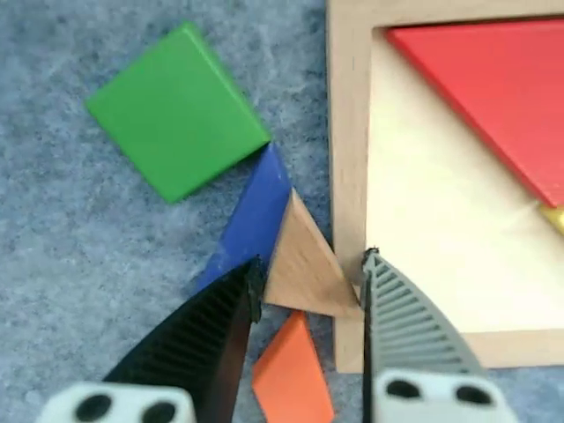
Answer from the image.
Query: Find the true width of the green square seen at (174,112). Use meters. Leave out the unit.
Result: 0.034
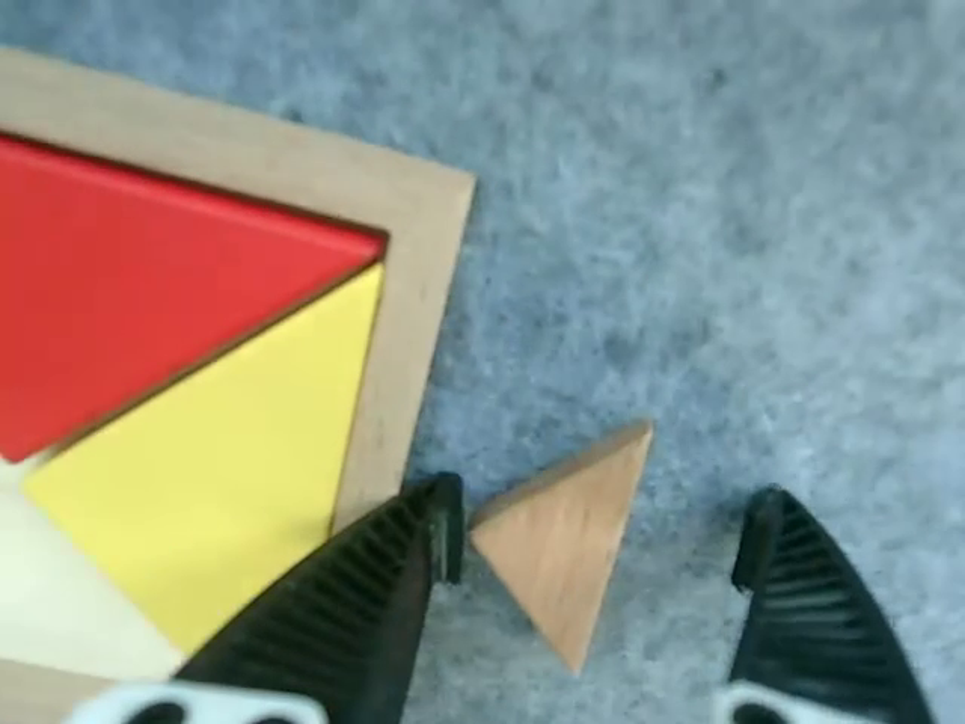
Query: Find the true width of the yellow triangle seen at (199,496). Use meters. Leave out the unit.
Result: 0.031
